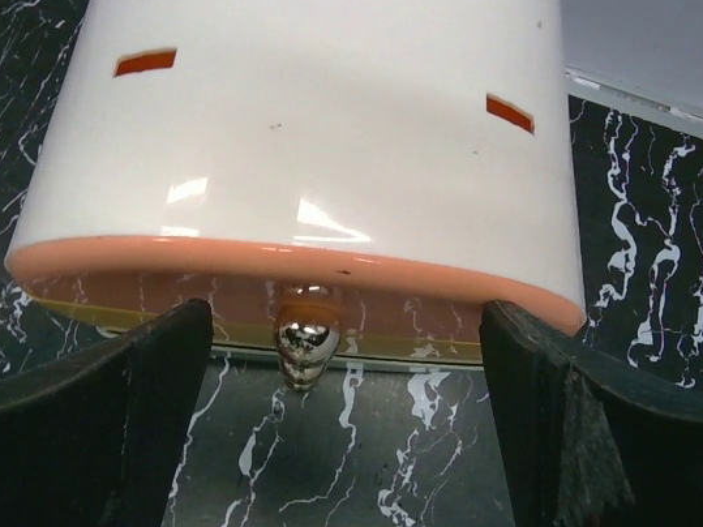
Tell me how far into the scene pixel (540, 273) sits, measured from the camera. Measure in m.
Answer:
I'd say 0.149 m.
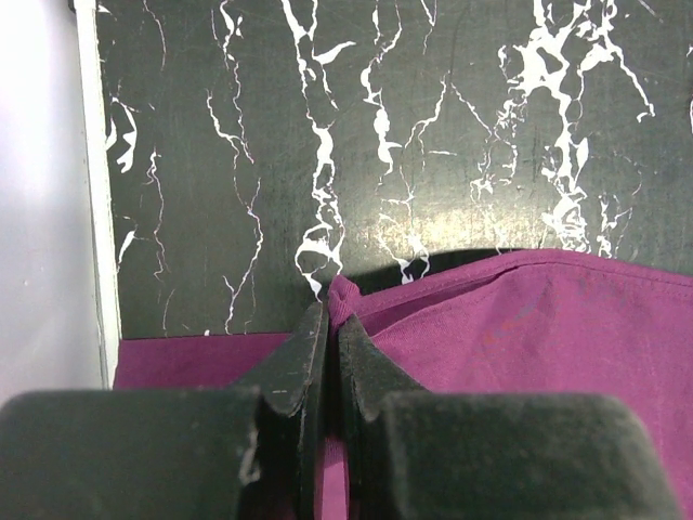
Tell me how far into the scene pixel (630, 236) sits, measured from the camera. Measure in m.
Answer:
I'd say 0.242 m.
